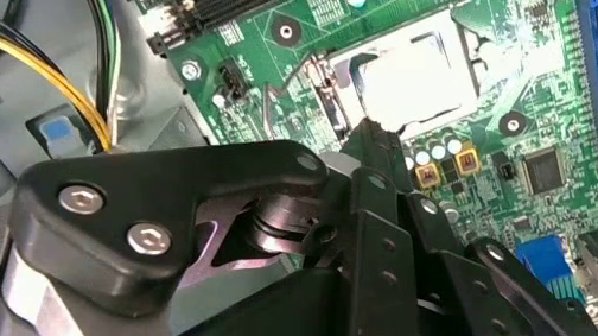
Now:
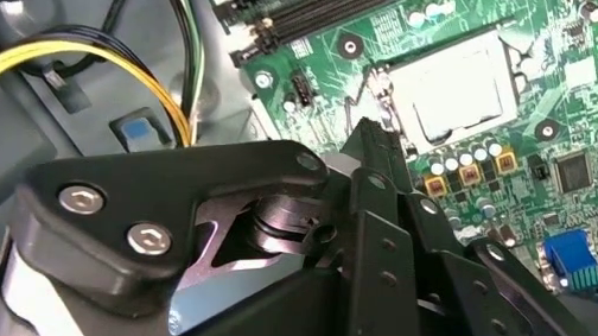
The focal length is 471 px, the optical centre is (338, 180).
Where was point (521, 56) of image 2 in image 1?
[479, 40]
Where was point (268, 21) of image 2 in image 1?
[190, 3]
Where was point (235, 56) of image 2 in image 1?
[152, 42]
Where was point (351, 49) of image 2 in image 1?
[287, 34]
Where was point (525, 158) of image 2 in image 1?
[489, 156]
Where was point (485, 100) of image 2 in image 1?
[441, 90]
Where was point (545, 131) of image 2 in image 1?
[510, 125]
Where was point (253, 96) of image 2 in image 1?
[183, 90]
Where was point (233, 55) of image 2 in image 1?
[150, 41]
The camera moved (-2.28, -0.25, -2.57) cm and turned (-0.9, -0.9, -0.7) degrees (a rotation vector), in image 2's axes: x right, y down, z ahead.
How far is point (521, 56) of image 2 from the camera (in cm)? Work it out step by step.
In image 1: (479, 40)
Lens distortion: small
Without the rotation = (479, 40) rotated by (0.9, 0.9, 0.7) degrees = (490, 33)
Parallax in x = 490 - 521 = -31 px
Pixels from centre = 490 - 338 = 152 px
Depth = (focal length · move right - pixels from centre · move ahead) / parallax = (471 · (-2.28) - 152 · (-2.57)) / (-31) = (-1073.88 - (-390.64)) / (-31) = -683.24 / (-31) = 22.0 cm
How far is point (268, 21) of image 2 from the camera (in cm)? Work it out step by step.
In image 1: (190, 3)
Lens distortion: small
Without the rotation = (190, 3) rotated by (0.9, 0.9, 0.7) degrees = (199, -6)
Parallax in x = 199 - 268 = -69 px
Pixels from centre = 199 - 338 = -139 px
Depth = (focal length · move right - pixels from centre · move ahead) / parallax = (471 · (-2.28) - (-139) · (-2.57)) / (-69) = (-1073.88 - 357.23) / (-69) = -1431.11 / (-69) = 20.7 cm
